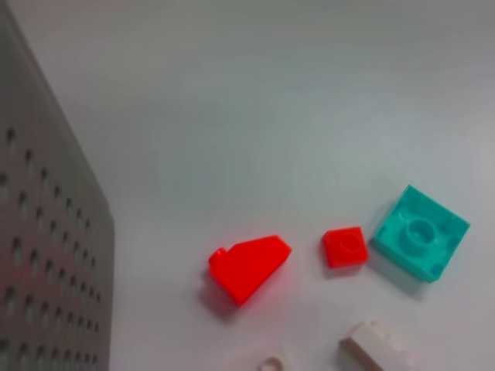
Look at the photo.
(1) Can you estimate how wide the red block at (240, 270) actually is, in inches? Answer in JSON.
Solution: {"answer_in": 0.8}
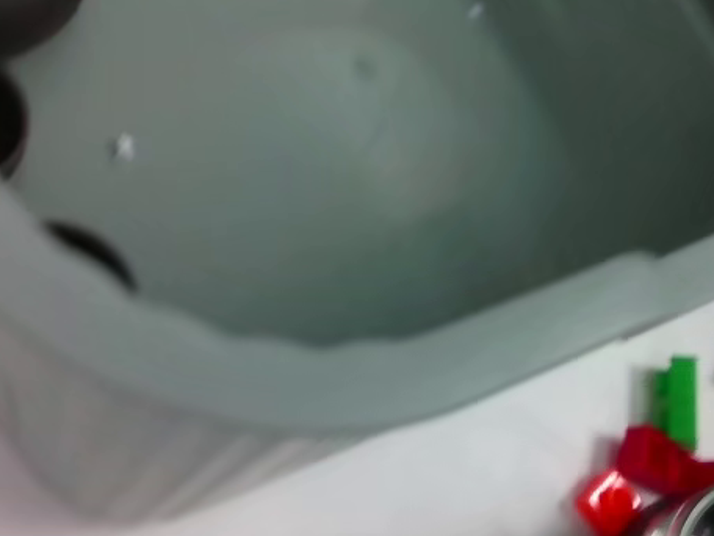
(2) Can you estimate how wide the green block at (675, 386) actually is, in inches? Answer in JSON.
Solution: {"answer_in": 0.6}
